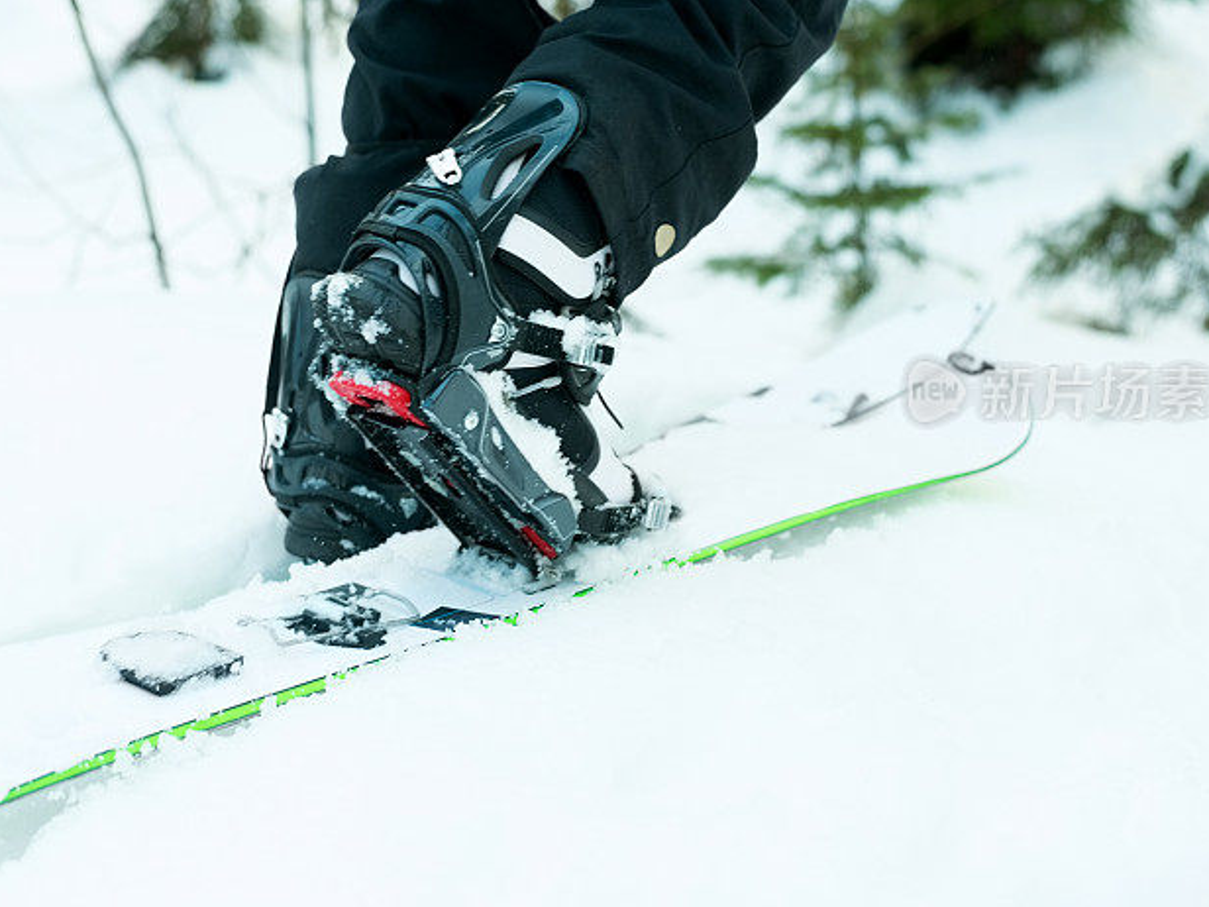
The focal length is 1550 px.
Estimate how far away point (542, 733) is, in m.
1.06
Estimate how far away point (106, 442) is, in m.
1.49
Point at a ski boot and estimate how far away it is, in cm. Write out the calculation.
Pixel: (487, 338)
Edge pixels: (460, 134), (523, 562)
Size in the image = √((523 − 460)² + (562 − 134)²) = 433 px
Real size ≈ 33.0 cm
Distance from the camera = focal length × real size / size in the image = 1550 × 33.0 / 433 = 118.1 cm
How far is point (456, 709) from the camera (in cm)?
107.5
